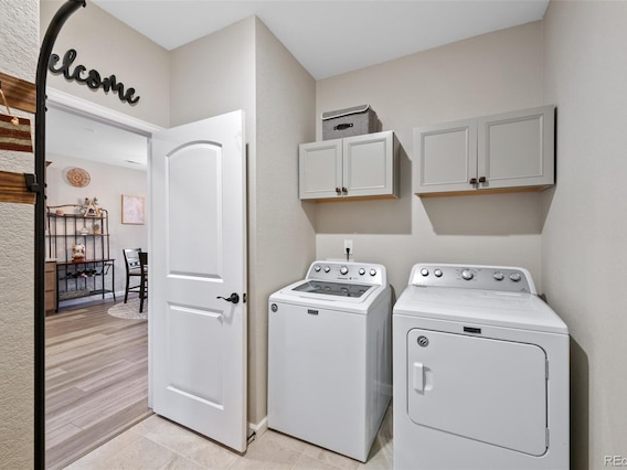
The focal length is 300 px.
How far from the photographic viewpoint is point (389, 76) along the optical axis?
7.78 feet

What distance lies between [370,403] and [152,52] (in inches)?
110

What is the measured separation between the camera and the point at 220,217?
6.08 feet

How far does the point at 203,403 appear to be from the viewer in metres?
1.93

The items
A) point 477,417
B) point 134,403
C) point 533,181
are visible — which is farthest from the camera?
point 134,403

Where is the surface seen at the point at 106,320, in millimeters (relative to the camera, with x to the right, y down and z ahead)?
(-2946, 1220, 4327)

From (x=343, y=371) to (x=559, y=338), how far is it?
41.6 inches

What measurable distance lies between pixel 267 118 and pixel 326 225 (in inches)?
40.4

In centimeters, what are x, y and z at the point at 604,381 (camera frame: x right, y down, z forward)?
(109, 55, 108)

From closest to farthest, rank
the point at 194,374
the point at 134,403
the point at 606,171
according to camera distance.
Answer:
the point at 606,171 → the point at 194,374 → the point at 134,403

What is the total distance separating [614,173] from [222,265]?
1863 mm

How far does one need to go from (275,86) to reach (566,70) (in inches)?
66.2

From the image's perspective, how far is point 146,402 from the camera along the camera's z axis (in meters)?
2.34

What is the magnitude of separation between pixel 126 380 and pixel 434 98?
348 cm

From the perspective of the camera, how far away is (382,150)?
2.04 metres

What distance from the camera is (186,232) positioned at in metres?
2.00

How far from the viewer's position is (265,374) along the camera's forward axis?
202 centimetres

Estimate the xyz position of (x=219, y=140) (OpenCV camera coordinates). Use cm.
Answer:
(-58, -58, 185)

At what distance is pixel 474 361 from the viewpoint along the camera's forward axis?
1350 millimetres

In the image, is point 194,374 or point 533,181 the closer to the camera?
point 533,181

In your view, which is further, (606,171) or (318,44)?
(318,44)

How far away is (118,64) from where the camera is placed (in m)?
1.93

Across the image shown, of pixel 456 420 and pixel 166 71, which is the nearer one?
pixel 456 420
